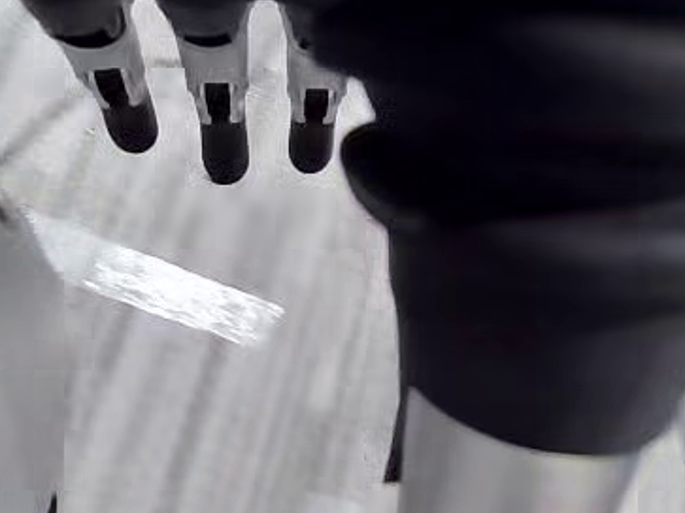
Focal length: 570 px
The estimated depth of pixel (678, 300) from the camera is 3 in.
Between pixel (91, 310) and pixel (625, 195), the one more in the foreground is pixel (625, 195).
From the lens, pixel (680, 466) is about 36 in away.
